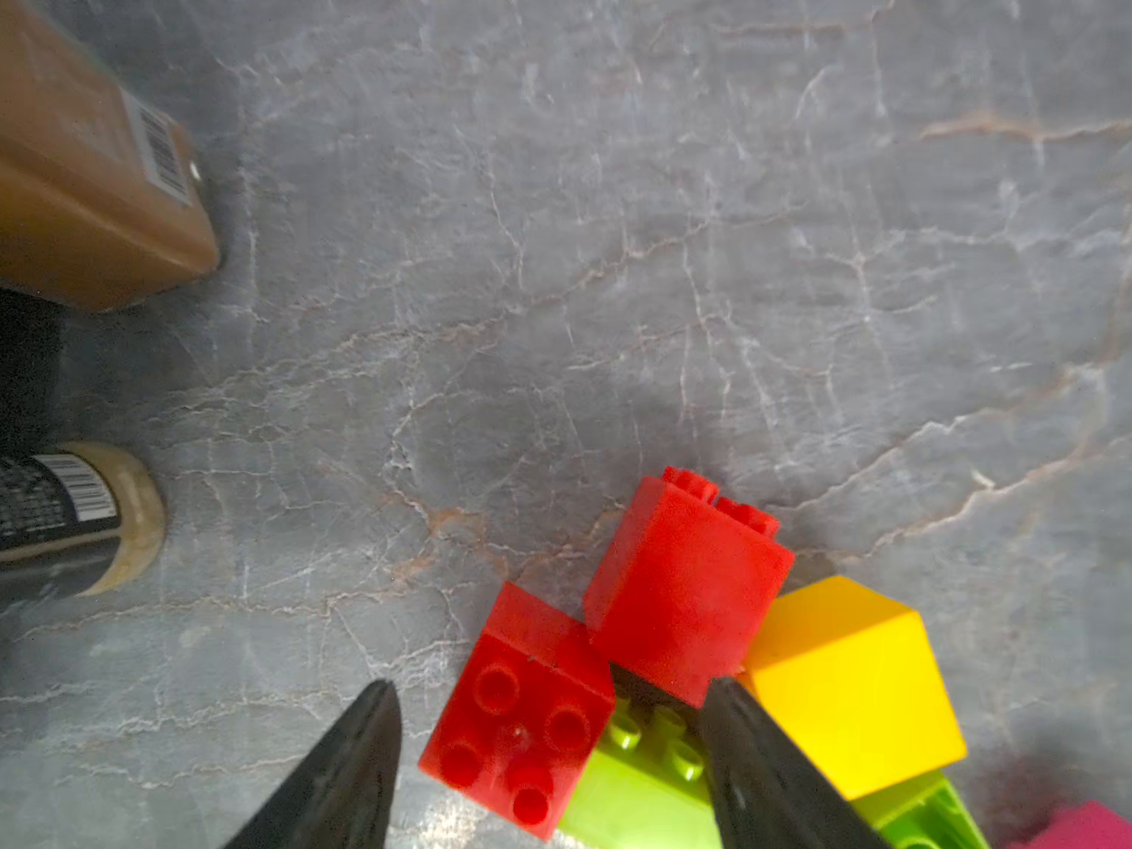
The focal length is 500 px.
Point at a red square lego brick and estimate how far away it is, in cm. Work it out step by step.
Position in the image: (527, 712)
Edges: (460, 678), (594, 744)
Span in pixels = sqrt((594 - 460)^2 + (744 - 678)^2) = 149 px
True span ≈ 3.0 cm
Distance = focal length * true span / span in pixels = 500 * 3.0 / 149 = 10.1 cm
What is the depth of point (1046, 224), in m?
0.136
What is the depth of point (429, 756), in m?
0.104
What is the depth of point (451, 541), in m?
0.142
